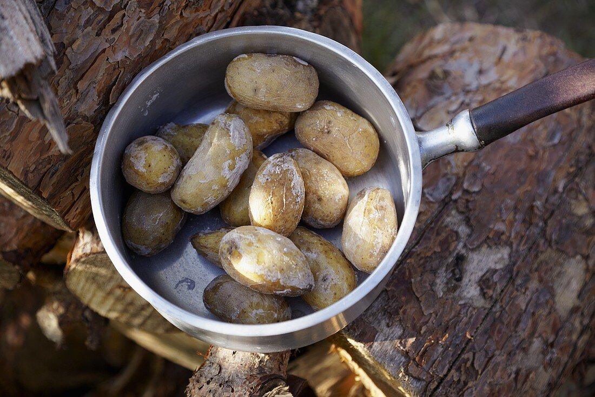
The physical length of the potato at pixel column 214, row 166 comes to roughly 6 cm.
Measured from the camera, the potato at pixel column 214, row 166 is 44 cm away.
